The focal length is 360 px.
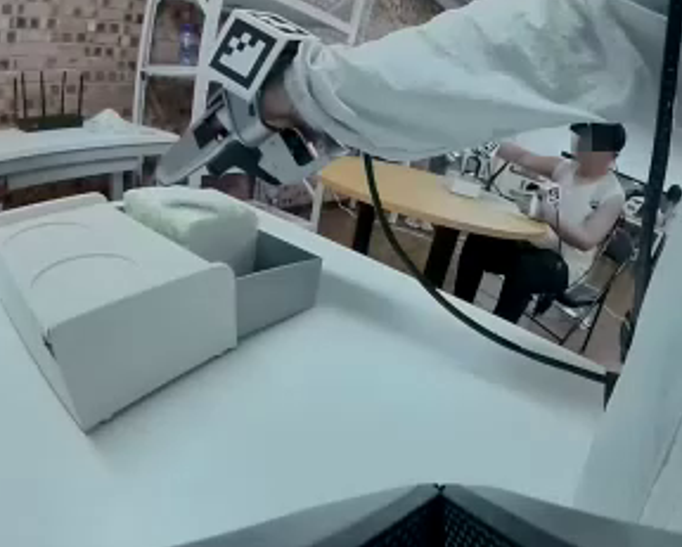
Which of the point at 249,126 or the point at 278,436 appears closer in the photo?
the point at 278,436

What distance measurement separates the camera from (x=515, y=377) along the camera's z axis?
0.327 meters

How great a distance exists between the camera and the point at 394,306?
16.91 inches

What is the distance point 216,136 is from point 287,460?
0.974 ft

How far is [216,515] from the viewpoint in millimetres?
184

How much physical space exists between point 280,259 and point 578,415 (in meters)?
0.365

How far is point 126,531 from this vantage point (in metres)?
0.164

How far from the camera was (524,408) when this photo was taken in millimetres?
287

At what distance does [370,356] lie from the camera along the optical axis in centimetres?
34.0

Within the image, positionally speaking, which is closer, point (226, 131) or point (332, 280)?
point (226, 131)

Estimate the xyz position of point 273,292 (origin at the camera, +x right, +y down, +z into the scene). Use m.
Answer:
(-0.066, 0.018, 0.352)

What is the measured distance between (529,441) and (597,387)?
0.151 meters

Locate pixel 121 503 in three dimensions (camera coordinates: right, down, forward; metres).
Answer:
(-0.139, 0.130, 0.180)

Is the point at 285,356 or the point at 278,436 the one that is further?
the point at 285,356

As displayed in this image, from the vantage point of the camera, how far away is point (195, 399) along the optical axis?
266 millimetres

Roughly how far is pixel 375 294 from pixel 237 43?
309 mm

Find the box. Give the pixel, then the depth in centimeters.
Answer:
(112, 301), 22.9 centimeters

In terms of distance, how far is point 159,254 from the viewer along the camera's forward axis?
30.3 centimetres
